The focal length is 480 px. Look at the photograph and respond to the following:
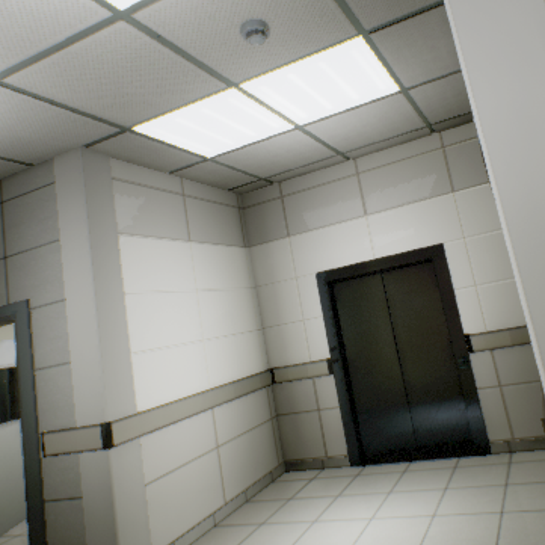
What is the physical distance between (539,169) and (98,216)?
11.7ft

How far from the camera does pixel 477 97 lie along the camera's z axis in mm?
1434

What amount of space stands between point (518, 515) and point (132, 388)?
3001mm

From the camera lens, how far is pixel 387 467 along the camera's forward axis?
5.01 metres

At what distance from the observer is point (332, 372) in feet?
17.9

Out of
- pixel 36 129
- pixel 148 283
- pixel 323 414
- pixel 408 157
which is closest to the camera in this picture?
pixel 36 129

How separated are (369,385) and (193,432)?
190 centimetres

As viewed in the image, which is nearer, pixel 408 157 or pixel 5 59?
pixel 5 59

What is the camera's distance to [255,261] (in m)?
6.01

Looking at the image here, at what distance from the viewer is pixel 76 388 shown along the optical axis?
404 cm

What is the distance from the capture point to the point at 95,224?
4115 millimetres

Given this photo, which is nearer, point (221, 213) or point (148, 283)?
point (148, 283)

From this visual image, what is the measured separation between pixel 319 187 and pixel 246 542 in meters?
3.52

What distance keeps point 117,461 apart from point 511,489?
2.99 m

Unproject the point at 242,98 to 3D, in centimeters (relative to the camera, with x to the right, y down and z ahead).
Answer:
(-21, -132, 361)

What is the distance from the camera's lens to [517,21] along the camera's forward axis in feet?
4.50

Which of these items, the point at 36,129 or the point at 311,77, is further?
the point at 36,129

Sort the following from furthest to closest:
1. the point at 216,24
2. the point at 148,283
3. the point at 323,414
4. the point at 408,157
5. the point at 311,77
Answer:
the point at 323,414, the point at 408,157, the point at 148,283, the point at 311,77, the point at 216,24

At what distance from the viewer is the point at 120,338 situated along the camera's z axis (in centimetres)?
411

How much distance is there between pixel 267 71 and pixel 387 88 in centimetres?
105

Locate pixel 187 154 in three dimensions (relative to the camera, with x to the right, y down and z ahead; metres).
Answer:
(-0.75, -1.11, 4.58)

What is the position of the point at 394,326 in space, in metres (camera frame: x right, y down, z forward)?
(1.37, 0.58, 5.23)

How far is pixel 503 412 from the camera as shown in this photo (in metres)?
4.55
